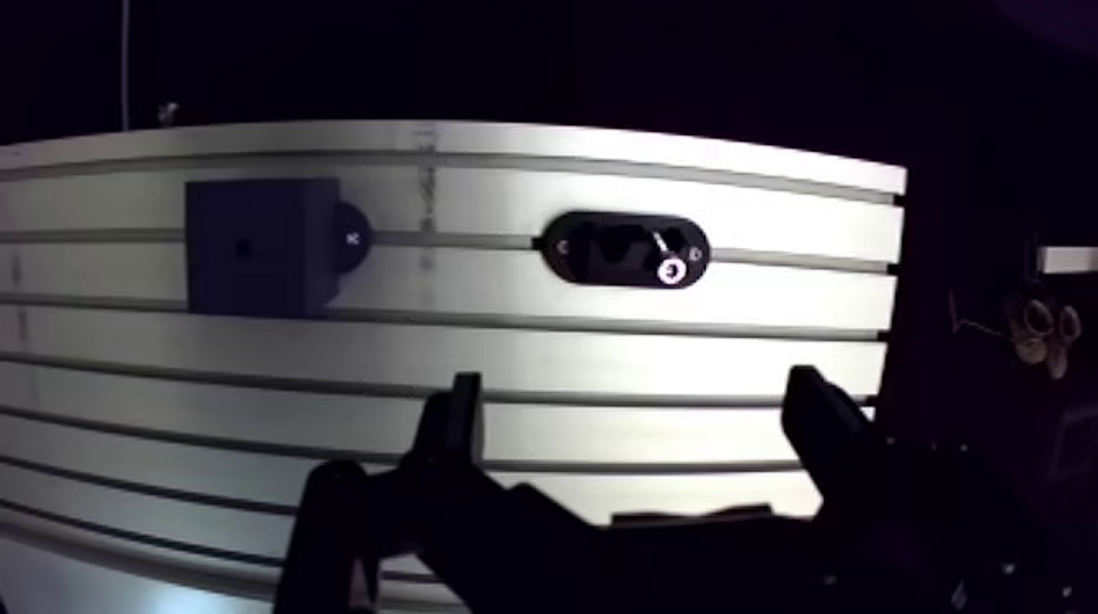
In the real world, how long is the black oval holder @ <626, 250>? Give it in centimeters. 10.9 cm, roughly.
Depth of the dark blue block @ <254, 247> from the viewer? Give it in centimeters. About 31.3 cm from the camera.
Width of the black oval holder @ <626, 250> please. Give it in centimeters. 4.5 cm wide.
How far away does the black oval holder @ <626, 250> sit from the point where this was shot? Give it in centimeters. It's about 35.4 cm away.
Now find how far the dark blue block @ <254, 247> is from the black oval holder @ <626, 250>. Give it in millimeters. Just about 207 mm.
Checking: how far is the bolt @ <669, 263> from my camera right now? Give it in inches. It's roughly 13.5 in from the lens.
